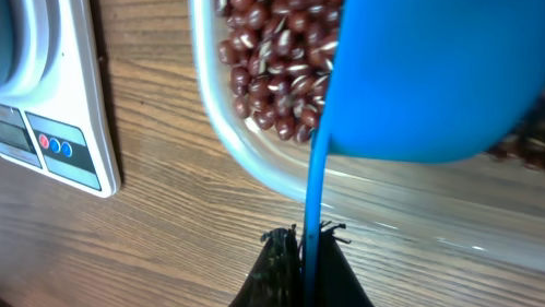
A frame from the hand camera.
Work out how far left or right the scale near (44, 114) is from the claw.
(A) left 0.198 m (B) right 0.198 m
(A)
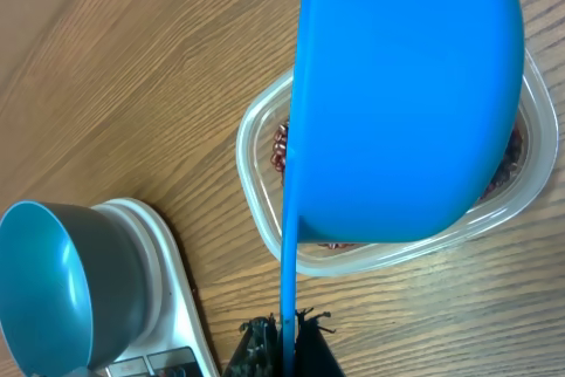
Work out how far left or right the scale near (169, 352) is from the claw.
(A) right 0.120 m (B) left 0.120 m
(B)
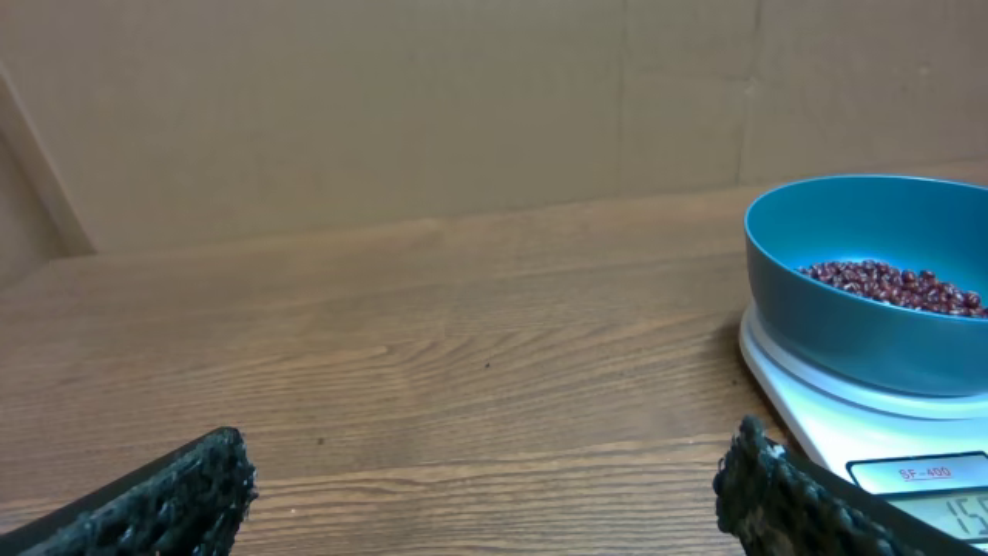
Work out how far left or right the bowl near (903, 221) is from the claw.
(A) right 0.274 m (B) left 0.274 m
(A)
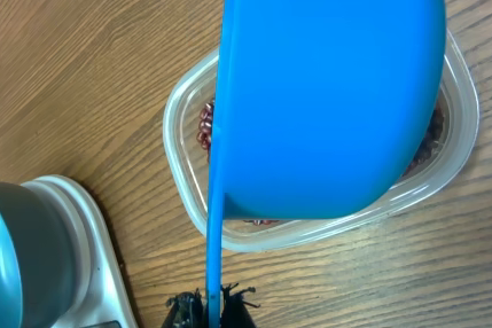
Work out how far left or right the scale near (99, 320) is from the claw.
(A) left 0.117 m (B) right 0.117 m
(A)
